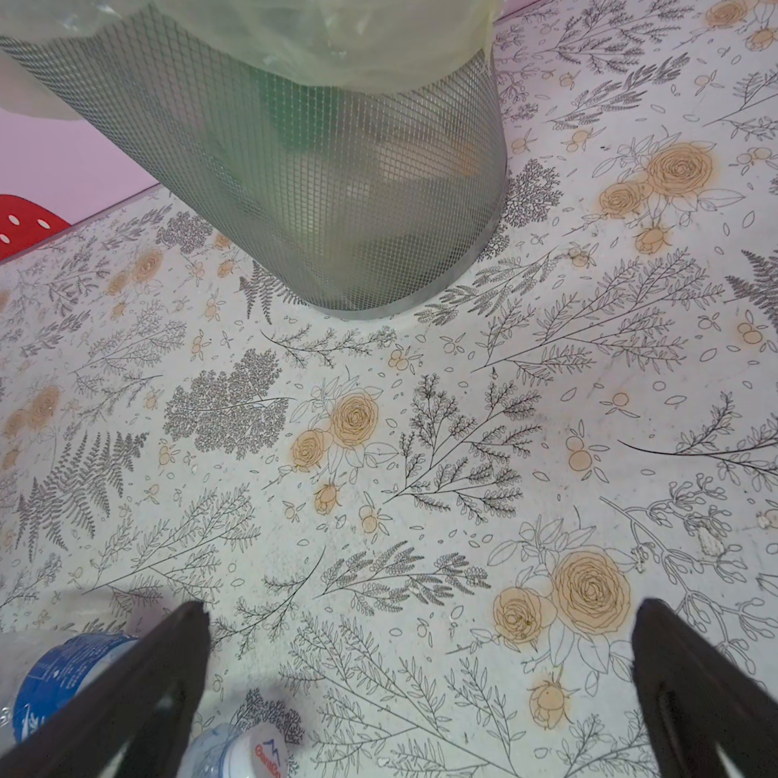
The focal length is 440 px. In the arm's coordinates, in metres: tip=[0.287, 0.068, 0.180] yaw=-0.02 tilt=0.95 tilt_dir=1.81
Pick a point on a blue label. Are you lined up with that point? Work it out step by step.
Blue label: pixel (58, 673)
Going straight down, the gripper lands at: (525, 615)
Error right in the picture: about -0.272 m
Error up in the picture: about -0.033 m
Picture right, in the arm's axes = (cos(yaw), sin(yaw)) = (cos(-0.02), sin(-0.02)) = (1.000, -0.020)
Picture up, in the arm's axes = (-sin(yaw), cos(yaw)) = (0.020, 1.000)
Move = error right * picture right + error up * picture up = -0.272 * (1.000, -0.020) + (-0.033) * (0.020, 1.000) = (-0.273, -0.028) m
New position = tip + move = (0.287, 0.068) + (-0.273, -0.028) = (0.014, 0.040) m
Distance to move = sqrt((-0.273)^2 + (-0.028)^2) = 0.274 m
Lined up (within 0.02 m)? 0.274 >= 0.02, so no
